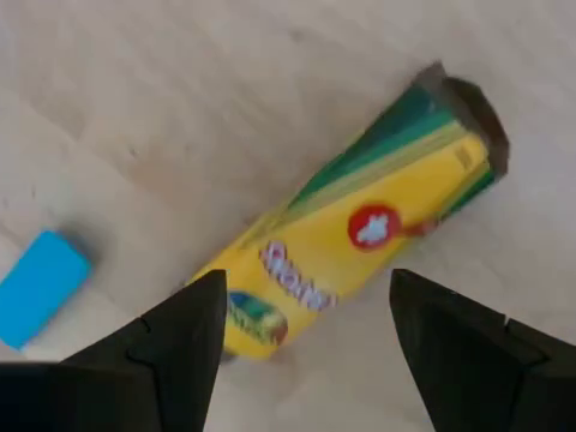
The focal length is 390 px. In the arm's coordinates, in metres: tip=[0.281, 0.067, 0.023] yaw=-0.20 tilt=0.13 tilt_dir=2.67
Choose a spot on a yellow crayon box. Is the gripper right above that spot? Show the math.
Yellow crayon box: pixel (366, 234)
Spot straight below the gripper: (310, 271)
Offset right in the picture ≈ 0.016 m
Offset up in the picture ≈ 0.012 m
Picture right, in the arm's axes = (cos(yaw), sin(yaw)) = (cos(-0.20), sin(-0.20)) = (0.980, -0.199)
Picture up, in the arm's axes = (-sin(yaw), cos(yaw)) = (0.199, 0.980)
Move = offset right * picture right + offset up * picture up = 0.016 * (0.980, -0.199) + 0.012 * (0.199, 0.980) = (0.018, 0.009) m
Target = tip + move = (0.281, 0.067) + (0.018, 0.009) = (0.299, 0.076) m
Length of the move = sqrt(0.018^2 + 0.009^2) = 0.02012 m
Lined up (within 0.02 m)? 0.02012 >= 0.02, so no
